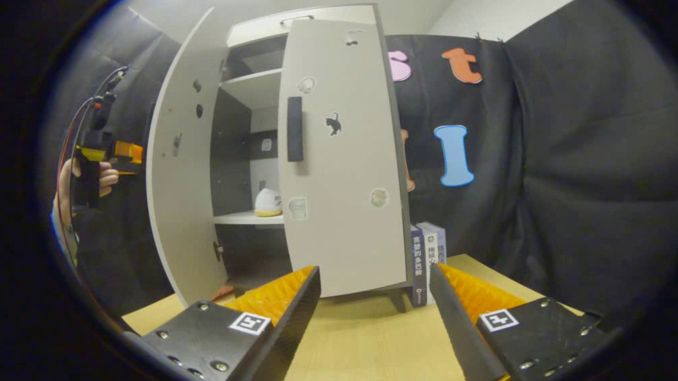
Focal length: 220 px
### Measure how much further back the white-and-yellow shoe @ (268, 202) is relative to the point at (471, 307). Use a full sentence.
The additional distance from the camera to the white-and-yellow shoe @ (268, 202), beyond the point at (471, 307), is 17.8 in.

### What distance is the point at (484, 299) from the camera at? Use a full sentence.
The point at (484, 299) appears at a camera distance of 3.2 in.

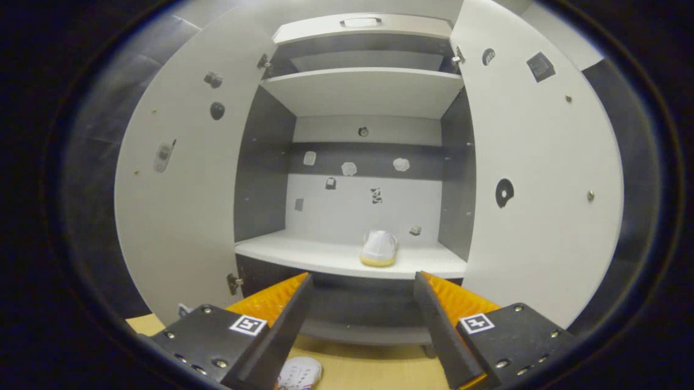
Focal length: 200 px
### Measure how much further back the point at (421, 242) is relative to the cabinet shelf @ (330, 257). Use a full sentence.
The additional distance from the camera to the point at (421, 242), beyond the cabinet shelf @ (330, 257), is 6.5 in.

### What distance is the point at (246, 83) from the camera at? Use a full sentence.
The point at (246, 83) appears at a camera distance of 12.5 in.

